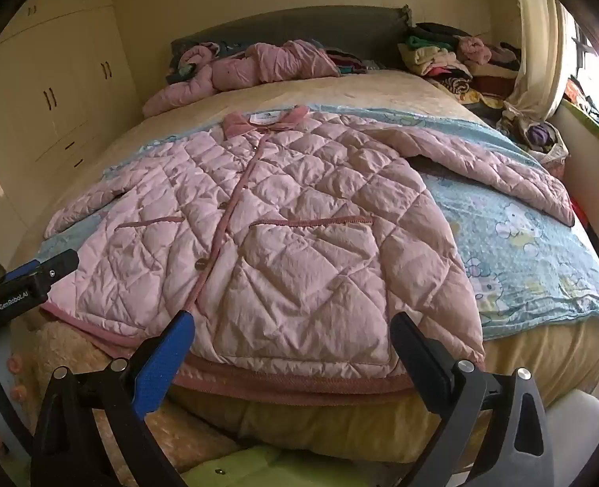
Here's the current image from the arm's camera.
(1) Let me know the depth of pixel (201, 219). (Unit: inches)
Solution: ~11.5 inches
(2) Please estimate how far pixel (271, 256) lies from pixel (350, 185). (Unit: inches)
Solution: ~5.9 inches
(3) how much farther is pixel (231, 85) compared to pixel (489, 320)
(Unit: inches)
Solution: ~42.7 inches
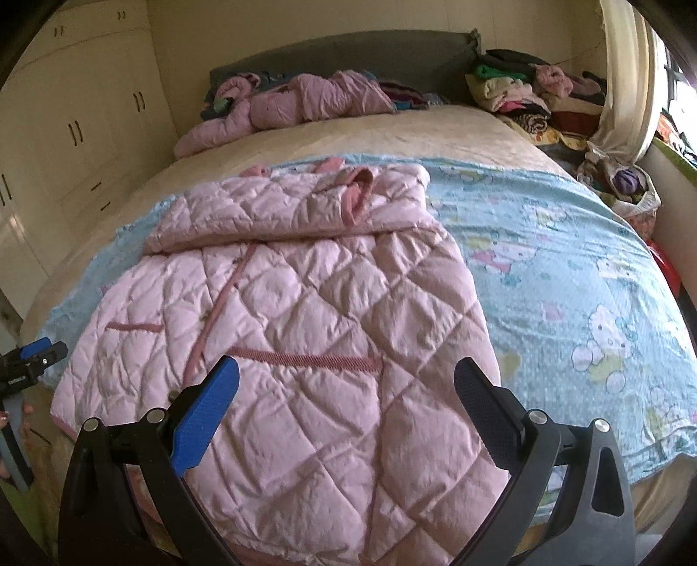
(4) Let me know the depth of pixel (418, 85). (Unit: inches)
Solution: ~55.9 inches
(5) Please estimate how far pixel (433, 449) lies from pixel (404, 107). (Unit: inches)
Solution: ~59.2 inches
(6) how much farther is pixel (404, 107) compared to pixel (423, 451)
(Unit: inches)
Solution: ~40.9 inches
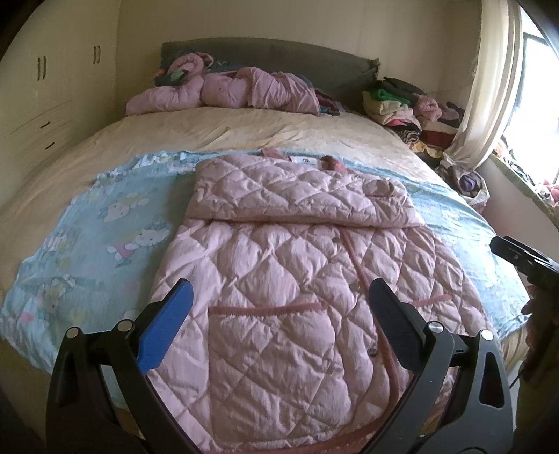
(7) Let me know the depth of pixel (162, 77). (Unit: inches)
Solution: ~43.8 inches
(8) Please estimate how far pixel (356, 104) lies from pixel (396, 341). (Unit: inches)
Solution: ~86.0 inches
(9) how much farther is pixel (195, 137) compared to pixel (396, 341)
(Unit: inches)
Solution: ~27.0 inches
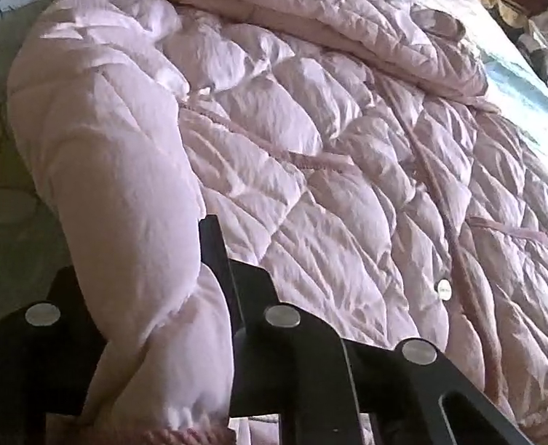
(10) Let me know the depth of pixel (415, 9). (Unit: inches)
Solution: ~18.8 inches
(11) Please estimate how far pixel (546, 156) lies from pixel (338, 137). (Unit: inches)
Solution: ~19.1 inches
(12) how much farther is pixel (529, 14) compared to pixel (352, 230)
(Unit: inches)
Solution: ~55.7 inches
